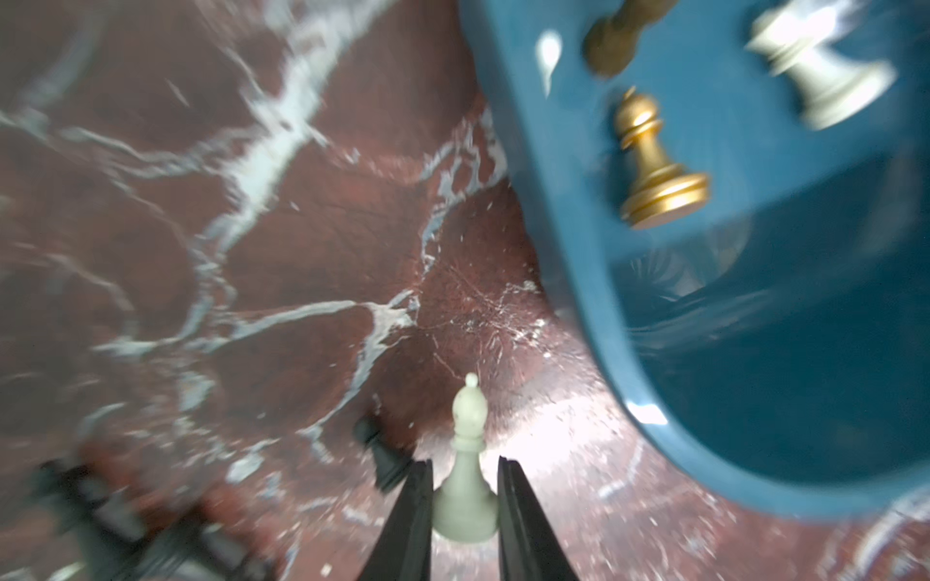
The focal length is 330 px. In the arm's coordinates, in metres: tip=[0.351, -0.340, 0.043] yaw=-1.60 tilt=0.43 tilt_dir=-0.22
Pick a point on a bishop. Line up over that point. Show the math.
Bishop: pixel (465, 453)
Where the gripper would land: (464, 472)
Offset right in the picture ~ 0.000 m
Offset up in the picture ~ 0.006 m
Picture right, in the arm's axes = (cos(yaw), sin(yaw)) = (cos(-1.60), sin(-1.60)) = (-0.029, -1.000)
Picture up, in the arm's axes = (-sin(yaw), cos(yaw)) = (1.000, -0.029)
Move = offset right * picture right + offset up * picture up = 0.000 * (-0.029, -1.000) + 0.006 * (1.000, -0.029) = (0.006, 0.000) m
Goal = tip + move = (0.351, -0.340) + (0.006, 0.000) = (0.357, -0.340) m
Length of the move = sqrt(0.006**2 + 0.000**2) = 0.006 m
Lined up before the move (within 0.02 m)? 0.006 < 0.02, so yes
